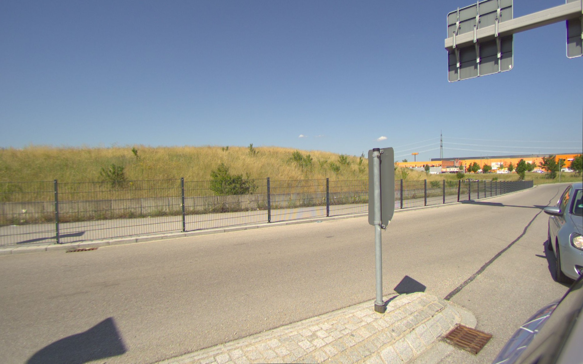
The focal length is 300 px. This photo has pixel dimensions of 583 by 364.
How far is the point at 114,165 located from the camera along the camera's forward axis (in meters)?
15.4

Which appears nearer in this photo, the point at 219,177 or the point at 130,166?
the point at 219,177

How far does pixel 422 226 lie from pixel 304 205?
7.44m

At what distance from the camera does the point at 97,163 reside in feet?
56.9

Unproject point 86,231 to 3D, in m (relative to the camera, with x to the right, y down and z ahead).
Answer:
(-5.46, 1.38, 8.19)

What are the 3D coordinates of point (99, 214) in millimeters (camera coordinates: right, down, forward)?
(-6685, 1228, 10723)

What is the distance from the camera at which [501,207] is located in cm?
1580

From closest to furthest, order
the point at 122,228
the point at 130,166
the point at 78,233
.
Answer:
the point at 78,233 → the point at 122,228 → the point at 130,166

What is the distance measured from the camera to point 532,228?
9.06m

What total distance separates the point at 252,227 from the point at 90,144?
2002cm

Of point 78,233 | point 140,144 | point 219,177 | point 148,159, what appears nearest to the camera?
point 78,233

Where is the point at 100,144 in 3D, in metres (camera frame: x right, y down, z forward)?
(-14.87, -2.63, 23.92)

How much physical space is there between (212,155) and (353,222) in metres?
16.6

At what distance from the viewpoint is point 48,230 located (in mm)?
8436

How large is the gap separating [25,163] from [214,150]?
42.4 feet

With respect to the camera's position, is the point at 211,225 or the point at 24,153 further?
the point at 24,153

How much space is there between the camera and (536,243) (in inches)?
276

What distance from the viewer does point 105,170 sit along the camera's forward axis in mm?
14906

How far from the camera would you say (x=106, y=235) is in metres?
7.57

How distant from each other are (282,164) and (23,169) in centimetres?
1713

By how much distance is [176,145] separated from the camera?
83.2 feet

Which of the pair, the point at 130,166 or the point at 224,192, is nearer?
the point at 224,192

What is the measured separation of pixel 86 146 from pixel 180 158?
7.50 meters
